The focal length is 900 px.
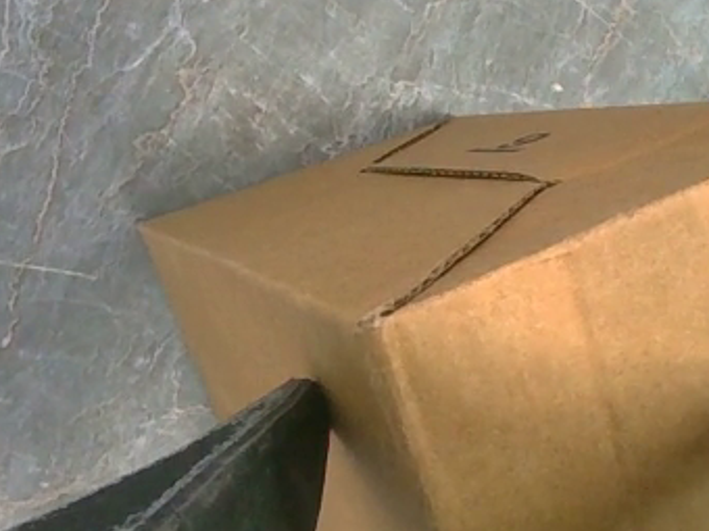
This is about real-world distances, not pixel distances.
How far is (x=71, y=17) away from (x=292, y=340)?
164 millimetres

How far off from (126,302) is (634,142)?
0.562ft

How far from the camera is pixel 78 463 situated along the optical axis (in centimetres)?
29.0

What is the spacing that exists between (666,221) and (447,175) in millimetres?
86

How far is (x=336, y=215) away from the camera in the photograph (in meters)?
0.19

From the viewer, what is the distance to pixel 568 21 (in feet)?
1.07

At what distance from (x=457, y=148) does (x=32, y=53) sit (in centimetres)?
12.1

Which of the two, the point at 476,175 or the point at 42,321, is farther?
the point at 42,321

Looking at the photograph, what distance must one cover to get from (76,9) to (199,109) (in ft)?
0.14

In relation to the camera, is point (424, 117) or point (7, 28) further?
point (424, 117)

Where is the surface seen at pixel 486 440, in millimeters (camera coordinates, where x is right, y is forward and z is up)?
(18, 118, -23)

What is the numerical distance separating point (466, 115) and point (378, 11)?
0.04m

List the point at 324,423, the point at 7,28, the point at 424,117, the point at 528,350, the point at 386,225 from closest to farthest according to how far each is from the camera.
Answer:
1. the point at 528,350
2. the point at 324,423
3. the point at 386,225
4. the point at 7,28
5. the point at 424,117

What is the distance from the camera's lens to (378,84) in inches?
12.03

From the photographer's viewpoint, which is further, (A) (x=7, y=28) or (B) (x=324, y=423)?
(A) (x=7, y=28)

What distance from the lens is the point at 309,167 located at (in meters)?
0.30

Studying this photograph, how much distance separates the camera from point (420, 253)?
0.458ft

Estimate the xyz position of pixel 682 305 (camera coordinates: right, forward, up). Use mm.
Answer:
(48, 126, -6)

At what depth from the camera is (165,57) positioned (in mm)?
284

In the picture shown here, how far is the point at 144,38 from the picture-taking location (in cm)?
28.2

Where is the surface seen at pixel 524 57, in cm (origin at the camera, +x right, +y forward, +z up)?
(6.2, 32.2, 7.5)

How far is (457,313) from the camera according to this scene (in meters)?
0.12

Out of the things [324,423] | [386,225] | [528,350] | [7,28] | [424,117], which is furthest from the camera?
[424,117]
